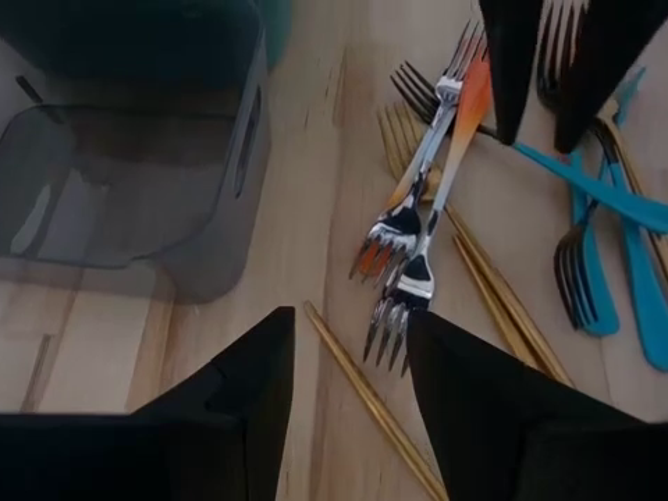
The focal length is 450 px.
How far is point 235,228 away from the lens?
215mm

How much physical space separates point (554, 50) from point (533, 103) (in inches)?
1.35

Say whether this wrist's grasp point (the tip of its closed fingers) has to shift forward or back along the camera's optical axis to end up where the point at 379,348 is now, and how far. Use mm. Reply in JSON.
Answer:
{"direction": "forward", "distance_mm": 115}

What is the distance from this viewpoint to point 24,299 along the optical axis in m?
0.238

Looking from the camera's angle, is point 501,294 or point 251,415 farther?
point 501,294

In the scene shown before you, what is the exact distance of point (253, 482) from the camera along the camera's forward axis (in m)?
0.064

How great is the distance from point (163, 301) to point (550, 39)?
0.949ft

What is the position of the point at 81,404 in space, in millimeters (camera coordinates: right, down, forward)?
(-124, 75, 214)

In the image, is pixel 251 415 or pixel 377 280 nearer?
pixel 251 415

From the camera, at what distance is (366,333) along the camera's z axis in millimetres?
227

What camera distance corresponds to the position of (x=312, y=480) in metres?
0.199

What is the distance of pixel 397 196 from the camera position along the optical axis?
0.257 m

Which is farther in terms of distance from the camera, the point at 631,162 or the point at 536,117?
the point at 536,117

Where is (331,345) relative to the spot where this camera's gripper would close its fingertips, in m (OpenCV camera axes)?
(-0.007, 0.027, 0.113)

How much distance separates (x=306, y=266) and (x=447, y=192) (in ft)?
0.292

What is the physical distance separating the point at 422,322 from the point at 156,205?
0.209 metres

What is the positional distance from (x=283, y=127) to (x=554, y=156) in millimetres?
164

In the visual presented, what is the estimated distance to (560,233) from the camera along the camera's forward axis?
24.9 cm

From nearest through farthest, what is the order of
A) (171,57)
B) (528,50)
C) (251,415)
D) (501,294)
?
1. (251,415)
2. (528,50)
3. (501,294)
4. (171,57)

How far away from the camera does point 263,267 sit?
243 mm

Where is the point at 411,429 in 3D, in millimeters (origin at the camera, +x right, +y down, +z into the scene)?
(36, 83, 209)

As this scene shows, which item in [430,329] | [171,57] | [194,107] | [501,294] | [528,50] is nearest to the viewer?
[430,329]

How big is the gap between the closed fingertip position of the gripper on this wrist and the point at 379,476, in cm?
12.2

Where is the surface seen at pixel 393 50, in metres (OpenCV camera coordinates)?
(0.040, -0.136, 0.309)

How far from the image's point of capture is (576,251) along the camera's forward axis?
23.7 centimetres

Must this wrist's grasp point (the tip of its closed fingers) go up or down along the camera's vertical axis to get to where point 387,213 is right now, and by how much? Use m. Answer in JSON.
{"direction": "up", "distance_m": 0.041}

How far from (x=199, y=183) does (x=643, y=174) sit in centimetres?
25.7
